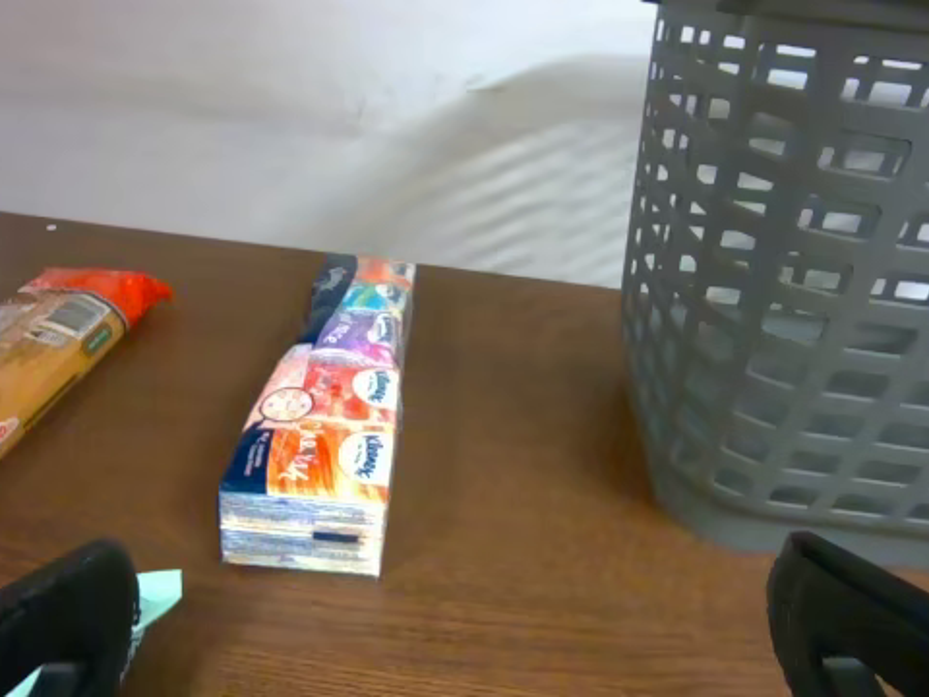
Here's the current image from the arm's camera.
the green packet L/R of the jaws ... Left
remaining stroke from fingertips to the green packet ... 10.6 cm
